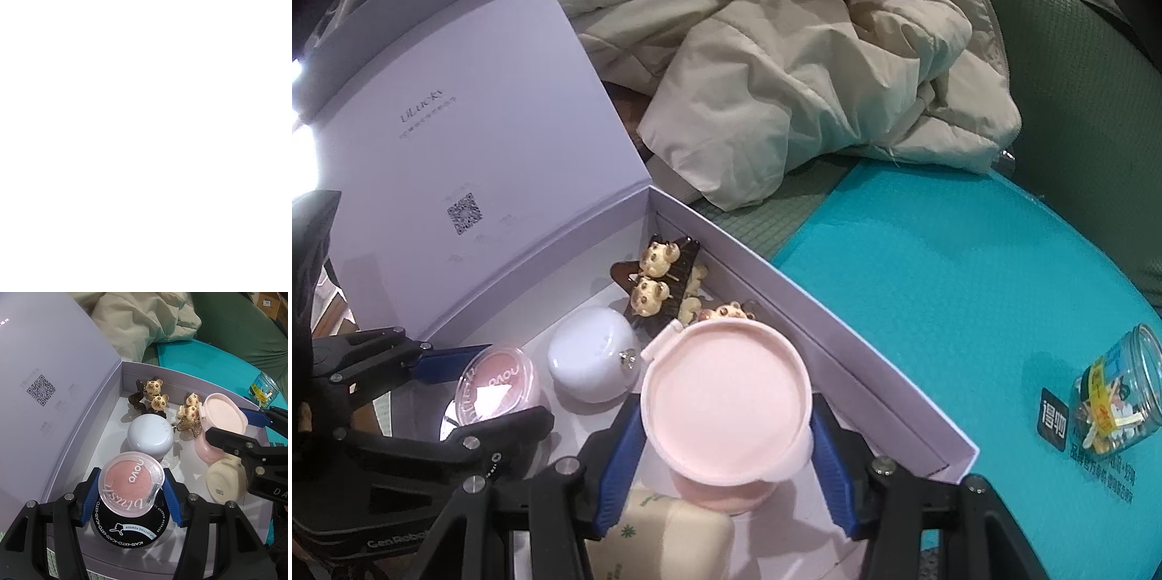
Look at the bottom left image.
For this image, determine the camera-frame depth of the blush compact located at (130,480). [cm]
It's about 10 centimetres away.
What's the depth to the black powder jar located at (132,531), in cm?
I'd estimate 9 centimetres.
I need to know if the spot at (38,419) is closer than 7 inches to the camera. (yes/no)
yes
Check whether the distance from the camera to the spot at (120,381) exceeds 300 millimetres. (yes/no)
no
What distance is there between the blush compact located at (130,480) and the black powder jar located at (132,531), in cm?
They're about 4 centimetres apart.
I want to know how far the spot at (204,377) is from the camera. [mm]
I'd estimate 263 millimetres.
